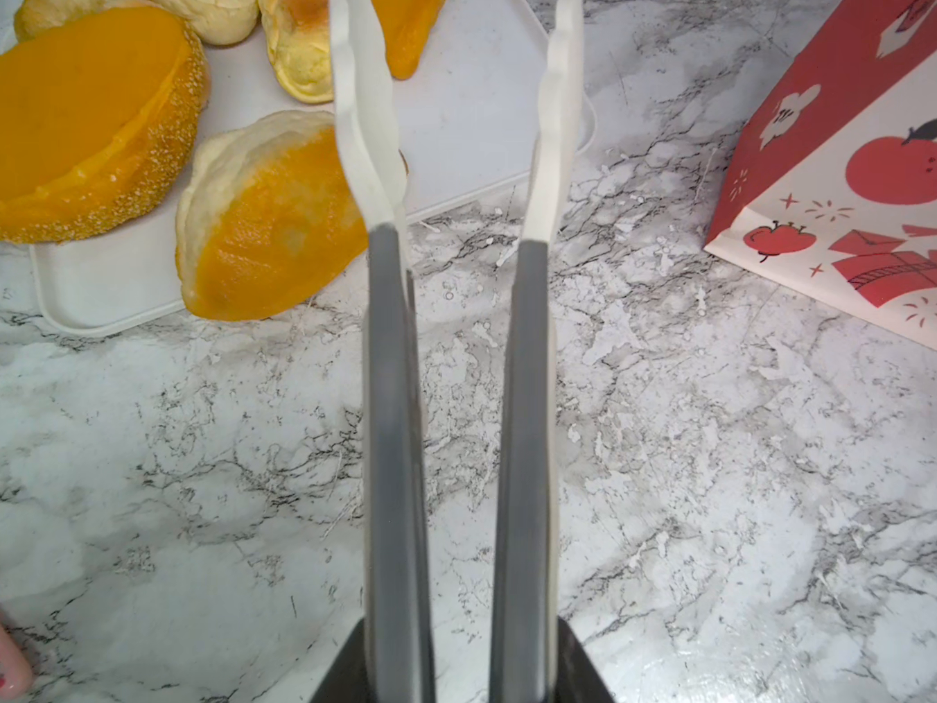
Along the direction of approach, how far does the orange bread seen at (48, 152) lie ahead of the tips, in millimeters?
208 millimeters.
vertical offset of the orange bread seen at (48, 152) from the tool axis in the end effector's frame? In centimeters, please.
Up by 7.6 centimeters.
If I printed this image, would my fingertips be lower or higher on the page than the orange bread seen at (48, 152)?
Lower.
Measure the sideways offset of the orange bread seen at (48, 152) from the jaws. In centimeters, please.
Left by 21.6 centimeters.
